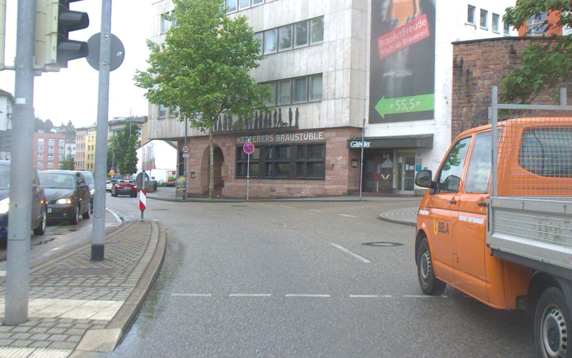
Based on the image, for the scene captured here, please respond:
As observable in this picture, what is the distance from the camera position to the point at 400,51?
36.1m

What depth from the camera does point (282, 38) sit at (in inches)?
1764

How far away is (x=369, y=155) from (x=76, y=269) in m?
30.3

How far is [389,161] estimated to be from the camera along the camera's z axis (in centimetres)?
3656

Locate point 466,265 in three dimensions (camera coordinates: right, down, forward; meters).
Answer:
(1.81, 0.83, 6.57)

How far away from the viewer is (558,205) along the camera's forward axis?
521 centimetres

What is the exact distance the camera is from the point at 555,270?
4435mm

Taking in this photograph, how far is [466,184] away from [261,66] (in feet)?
124

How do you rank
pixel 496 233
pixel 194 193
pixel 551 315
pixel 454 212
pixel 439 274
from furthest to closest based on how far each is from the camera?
pixel 194 193 > pixel 439 274 > pixel 454 212 > pixel 496 233 > pixel 551 315

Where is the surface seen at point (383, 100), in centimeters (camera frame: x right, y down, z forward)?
(551, -425, 3704)

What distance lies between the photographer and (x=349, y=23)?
1478 inches

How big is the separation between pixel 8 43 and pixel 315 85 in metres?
34.4

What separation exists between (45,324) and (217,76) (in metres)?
33.3

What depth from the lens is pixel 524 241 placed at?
16.6ft

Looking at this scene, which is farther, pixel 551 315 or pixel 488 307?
pixel 488 307

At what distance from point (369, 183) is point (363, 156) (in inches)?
260

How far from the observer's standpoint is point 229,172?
47104mm

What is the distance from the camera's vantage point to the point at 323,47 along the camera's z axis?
1541 inches

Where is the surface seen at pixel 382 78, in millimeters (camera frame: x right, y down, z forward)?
(5501, -5474, 37140)

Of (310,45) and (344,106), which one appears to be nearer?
(344,106)

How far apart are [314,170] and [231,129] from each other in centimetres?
850

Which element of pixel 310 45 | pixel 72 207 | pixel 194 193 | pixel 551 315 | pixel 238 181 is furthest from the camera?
pixel 194 193
